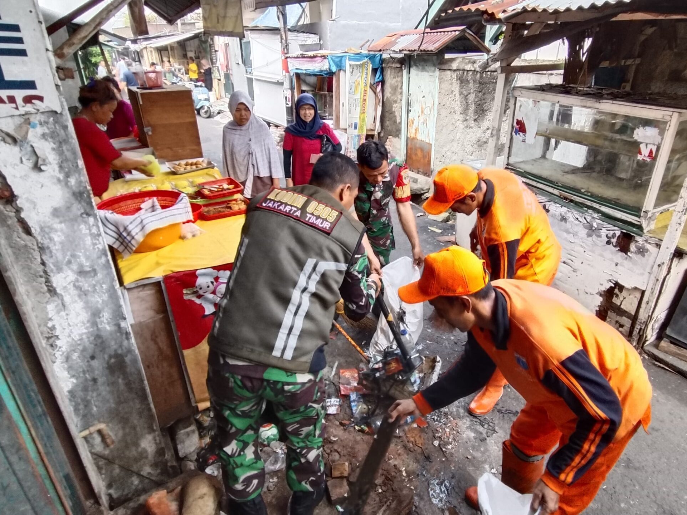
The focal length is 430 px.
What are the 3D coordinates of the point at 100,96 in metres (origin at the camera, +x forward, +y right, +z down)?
(3.86, -2.10, -1.41)

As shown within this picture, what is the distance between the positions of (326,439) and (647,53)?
4.74m

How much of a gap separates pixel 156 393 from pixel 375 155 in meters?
2.16

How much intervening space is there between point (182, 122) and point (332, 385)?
3.15 m

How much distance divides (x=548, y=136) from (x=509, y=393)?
2608 millimetres

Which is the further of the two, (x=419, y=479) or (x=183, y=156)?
(x=183, y=156)

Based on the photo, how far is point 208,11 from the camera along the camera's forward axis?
4.39 m

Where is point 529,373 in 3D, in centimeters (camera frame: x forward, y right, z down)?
(164, 73, 45)

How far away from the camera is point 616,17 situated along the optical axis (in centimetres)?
305

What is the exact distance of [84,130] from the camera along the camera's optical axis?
304cm

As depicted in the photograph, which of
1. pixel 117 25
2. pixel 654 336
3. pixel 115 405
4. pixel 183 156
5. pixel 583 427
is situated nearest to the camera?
pixel 583 427

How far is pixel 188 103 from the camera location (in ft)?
14.9

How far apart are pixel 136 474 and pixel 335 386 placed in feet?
4.75

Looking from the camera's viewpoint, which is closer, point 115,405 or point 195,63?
point 115,405

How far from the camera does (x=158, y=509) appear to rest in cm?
225

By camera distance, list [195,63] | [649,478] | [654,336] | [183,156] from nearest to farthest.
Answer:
[649,478]
[654,336]
[183,156]
[195,63]

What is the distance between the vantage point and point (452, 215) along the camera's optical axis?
6671 millimetres

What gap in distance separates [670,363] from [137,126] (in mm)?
5912

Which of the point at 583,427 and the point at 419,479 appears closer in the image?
the point at 583,427

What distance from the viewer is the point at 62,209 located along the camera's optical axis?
1.84 metres

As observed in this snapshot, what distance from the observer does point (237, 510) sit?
2138mm

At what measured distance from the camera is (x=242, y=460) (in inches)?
81.0

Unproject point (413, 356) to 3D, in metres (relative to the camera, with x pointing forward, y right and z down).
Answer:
(3.23, 0.53, 0.75)
